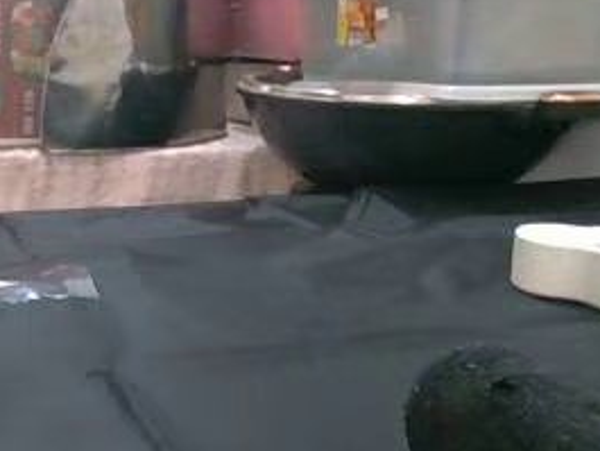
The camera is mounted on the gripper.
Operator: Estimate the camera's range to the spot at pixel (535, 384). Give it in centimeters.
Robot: 9.3 cm
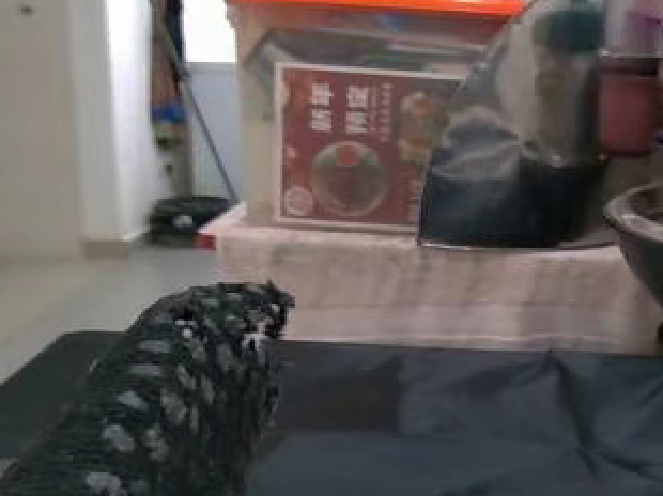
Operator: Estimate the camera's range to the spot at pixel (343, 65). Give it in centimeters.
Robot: 97.4 cm
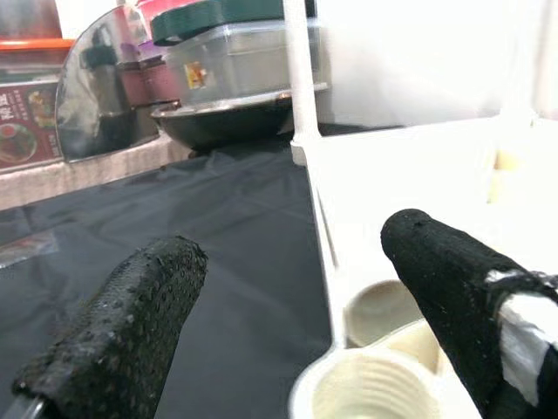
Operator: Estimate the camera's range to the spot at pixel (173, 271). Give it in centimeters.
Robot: 8.1 cm
